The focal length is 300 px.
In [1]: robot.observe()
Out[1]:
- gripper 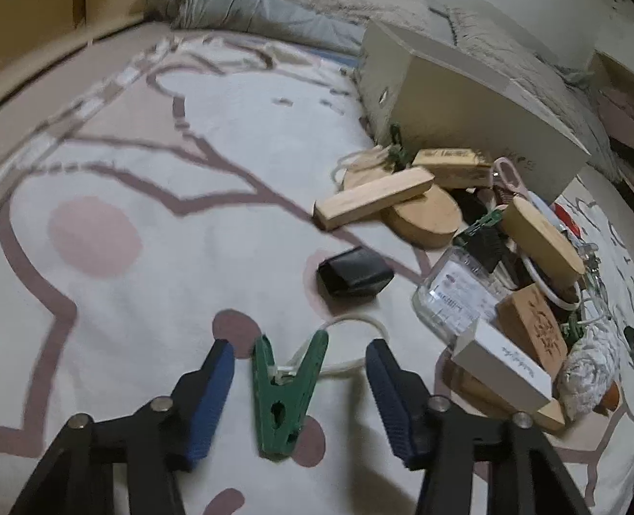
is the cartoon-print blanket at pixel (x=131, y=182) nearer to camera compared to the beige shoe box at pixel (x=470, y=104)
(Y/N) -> Y.
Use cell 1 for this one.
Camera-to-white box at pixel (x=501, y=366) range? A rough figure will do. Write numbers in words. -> Twelve centimetres.
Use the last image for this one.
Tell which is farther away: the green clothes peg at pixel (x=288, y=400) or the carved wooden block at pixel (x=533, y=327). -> The carved wooden block.
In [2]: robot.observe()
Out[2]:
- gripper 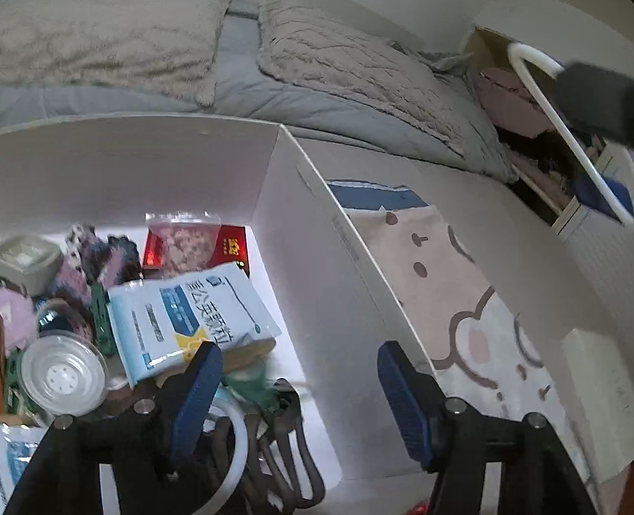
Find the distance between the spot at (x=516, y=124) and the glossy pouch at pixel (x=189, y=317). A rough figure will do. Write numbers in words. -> One hundred thirty-two centimetres.
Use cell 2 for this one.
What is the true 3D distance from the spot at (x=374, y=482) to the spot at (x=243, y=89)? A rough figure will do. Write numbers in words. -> Sixty-two centimetres.
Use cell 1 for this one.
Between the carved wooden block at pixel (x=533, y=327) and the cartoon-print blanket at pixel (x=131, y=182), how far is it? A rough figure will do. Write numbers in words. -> Twenty-six centimetres.
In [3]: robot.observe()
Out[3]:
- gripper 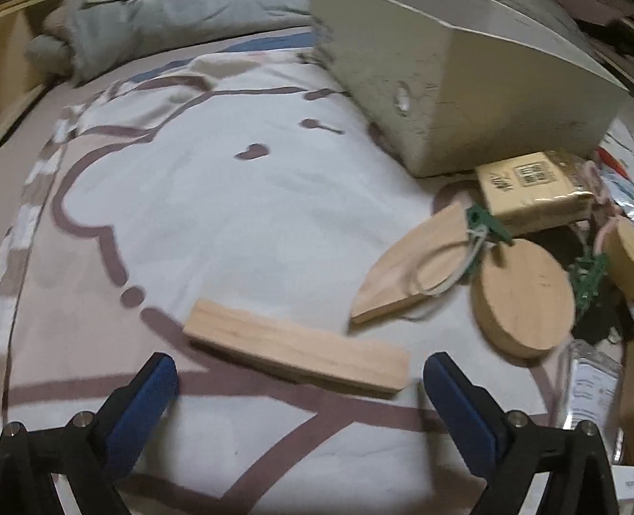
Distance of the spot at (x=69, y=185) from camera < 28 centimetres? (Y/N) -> Y.
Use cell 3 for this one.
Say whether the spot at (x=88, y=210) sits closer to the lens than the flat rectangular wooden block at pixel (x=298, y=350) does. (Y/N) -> N.
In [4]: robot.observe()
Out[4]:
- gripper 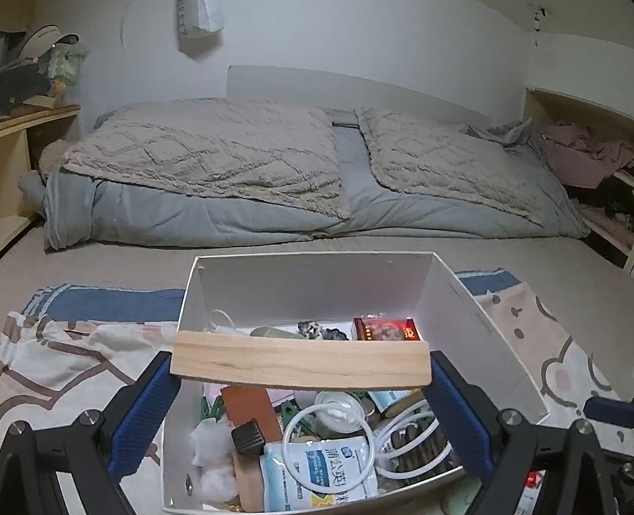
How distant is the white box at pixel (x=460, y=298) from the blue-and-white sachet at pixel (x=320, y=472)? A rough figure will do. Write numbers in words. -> Twenty-five centimetres.
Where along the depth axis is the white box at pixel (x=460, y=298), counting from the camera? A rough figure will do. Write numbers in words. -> Thirty-three centimetres.
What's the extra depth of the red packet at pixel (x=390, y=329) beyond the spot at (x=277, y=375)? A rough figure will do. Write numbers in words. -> Twenty-six centimetres.
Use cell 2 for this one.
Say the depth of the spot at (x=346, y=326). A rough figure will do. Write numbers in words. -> Seventeen centimetres.
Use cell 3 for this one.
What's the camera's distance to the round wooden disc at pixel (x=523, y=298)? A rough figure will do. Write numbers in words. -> Thirteen centimetres.
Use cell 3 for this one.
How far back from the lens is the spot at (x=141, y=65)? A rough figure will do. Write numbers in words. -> Thirty-nine centimetres.
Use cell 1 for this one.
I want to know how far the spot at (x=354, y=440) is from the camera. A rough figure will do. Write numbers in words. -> Eleven centimetres.
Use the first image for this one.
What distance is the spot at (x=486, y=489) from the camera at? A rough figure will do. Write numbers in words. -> Ten centimetres.
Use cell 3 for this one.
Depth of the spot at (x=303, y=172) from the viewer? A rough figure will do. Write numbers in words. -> Nineteen centimetres.
